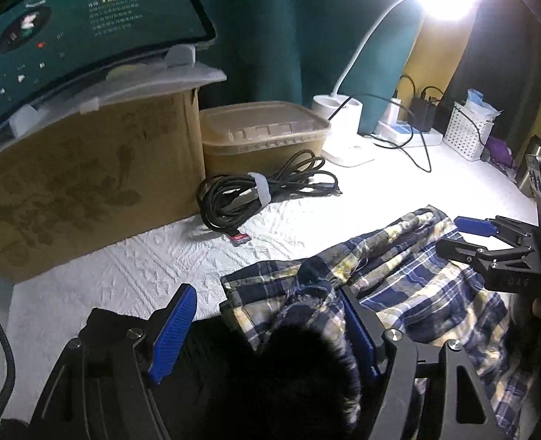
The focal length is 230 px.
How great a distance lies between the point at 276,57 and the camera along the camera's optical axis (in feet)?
0.759

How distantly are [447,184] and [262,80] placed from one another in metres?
0.318

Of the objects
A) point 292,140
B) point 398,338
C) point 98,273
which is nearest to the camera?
point 398,338

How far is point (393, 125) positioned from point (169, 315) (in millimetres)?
444

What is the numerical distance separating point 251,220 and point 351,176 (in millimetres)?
144

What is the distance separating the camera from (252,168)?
207 millimetres

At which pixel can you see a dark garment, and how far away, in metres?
(222, 354), 0.109 metres

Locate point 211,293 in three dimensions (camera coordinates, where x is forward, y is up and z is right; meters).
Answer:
(0.146, -0.050, -0.040)

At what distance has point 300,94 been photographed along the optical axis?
281 millimetres

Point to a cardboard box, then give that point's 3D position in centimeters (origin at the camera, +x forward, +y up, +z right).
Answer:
[81, 177], at (11.4, 3.1, -12.9)

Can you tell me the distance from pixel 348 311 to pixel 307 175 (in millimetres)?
162

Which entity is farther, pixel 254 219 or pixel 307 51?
pixel 307 51

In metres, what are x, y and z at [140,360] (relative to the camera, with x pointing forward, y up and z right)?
(0.057, -0.048, -0.045)

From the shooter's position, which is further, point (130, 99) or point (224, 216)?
point (224, 216)

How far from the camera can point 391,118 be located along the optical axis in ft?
1.153

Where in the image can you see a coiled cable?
(263, 195)

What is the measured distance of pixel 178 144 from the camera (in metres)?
0.143

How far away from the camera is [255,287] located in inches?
4.61

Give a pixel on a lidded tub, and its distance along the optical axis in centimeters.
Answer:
(263, 132), 20.7 centimeters

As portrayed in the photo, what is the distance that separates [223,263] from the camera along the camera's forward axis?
6.48 inches

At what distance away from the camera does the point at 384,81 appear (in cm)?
26.1
